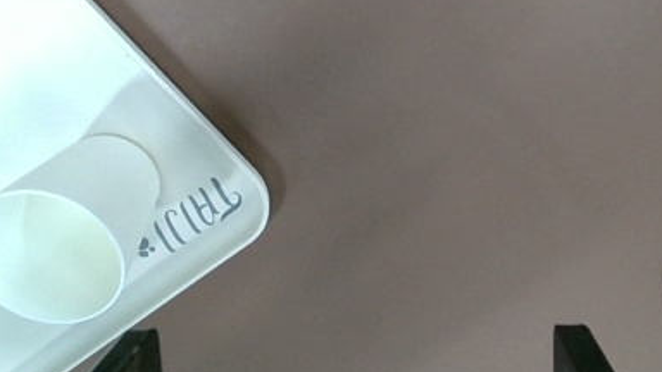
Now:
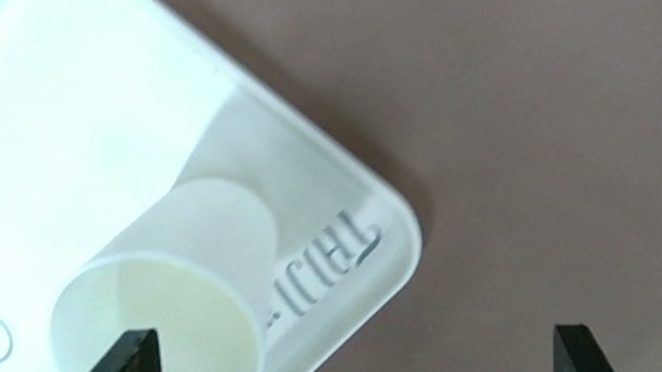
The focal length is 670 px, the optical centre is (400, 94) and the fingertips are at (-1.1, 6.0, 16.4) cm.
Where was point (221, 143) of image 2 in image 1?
[123, 111]
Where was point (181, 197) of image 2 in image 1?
[85, 149]
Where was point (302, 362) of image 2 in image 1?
[166, 288]
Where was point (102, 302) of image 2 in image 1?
[10, 222]
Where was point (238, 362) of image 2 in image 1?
[107, 281]
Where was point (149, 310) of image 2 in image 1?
[47, 233]
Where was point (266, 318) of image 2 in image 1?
[140, 251]
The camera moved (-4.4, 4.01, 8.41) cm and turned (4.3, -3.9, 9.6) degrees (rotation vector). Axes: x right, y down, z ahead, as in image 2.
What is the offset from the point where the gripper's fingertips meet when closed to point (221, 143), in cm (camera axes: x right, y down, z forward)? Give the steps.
In image 1: (123, 111)
Lens distortion: small
Without the rotation = (123, 111) rotated by (-4.3, 3.9, -9.6) degrees = (184, 202)
Parallax in y = 202 - 143 = 59 px
Pixels from centre = 202 - 94 = 108 px
Depth = (focal length × move down - pixels from centre × move ahead) / parallax = (670 × 4.01 - 108 × 8.41) / 59 = (2686.7 - 908.28) / 59 = 1778.42 / 59 = 30.1 cm
Right of the camera = (x - centre x) × depth / focal length = (221 - 400) × 30.1 / 670 = -8.0 cm
Down from the camera = (y - centre y) × depth / focal length = (143 - 94) × 30.1 / 670 = 2.2 cm
From the fingertips = (right, down, depth) - fingertips = (-8.0, 2.2, 30.1) - (-1.1, 6.0, 16.4) = (-6.9, -3.8, 13.7) cm
Between the fingers? no
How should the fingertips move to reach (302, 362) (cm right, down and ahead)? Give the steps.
In image 1: (166, 288)
Lens distortion: small
Without the rotation = (166, 288) rotated by (-4.3, 3.9, -9.6) degrees = (250, 372)
Parallax in x = 250 - 302 = -52 px
Pixels from centre = 250 - 400 = -150 px
Depth = (focal length × move right - pixels from centre × move ahead) / parallax = (670 × (-4.4) - (-150) × 8.41) / (-52) = (-2948 - (-1261.5)) / (-52) = -1686.5 / (-52) = 32.4 cm
Right of the camera = (x - centre x) × depth / focal length = (302 - 400) × 32.4 / 670 = -4.7 cm
Down from the camera = (y - centre y) × depth / focal length = (362 - 94) × 32.4 / 670 = 13.0 cm
From the fingertips = (right, down, depth) - fingertips = (-4.7, 13.0, 32.4) - (-1.1, 6.0, 16.4) = (-3.6, 7.0, 16.0) cm
Between the fingers? no
